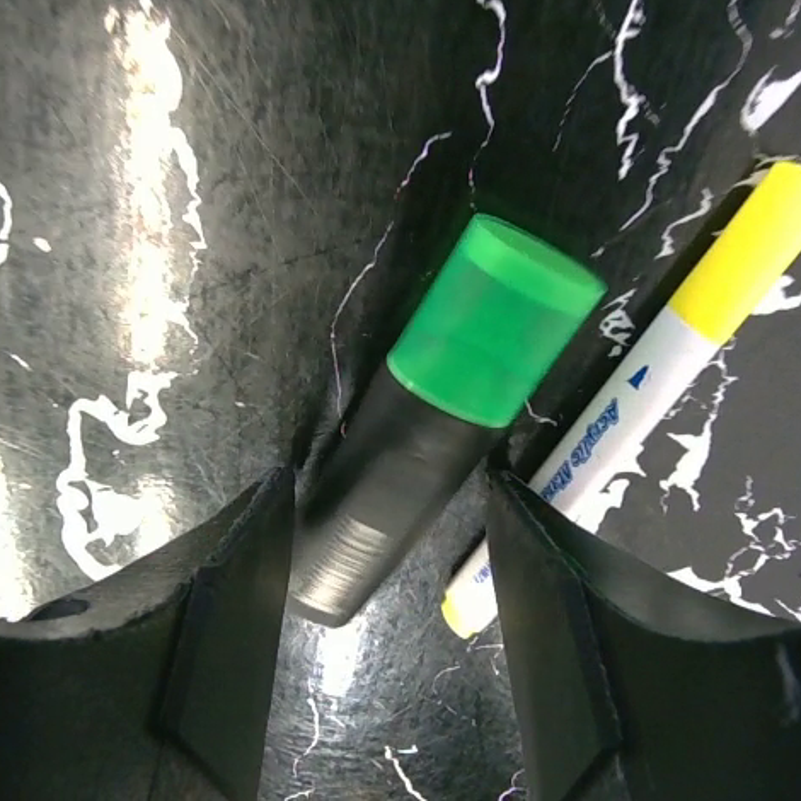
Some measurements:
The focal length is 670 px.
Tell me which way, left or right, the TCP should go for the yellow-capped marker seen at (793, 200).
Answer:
right
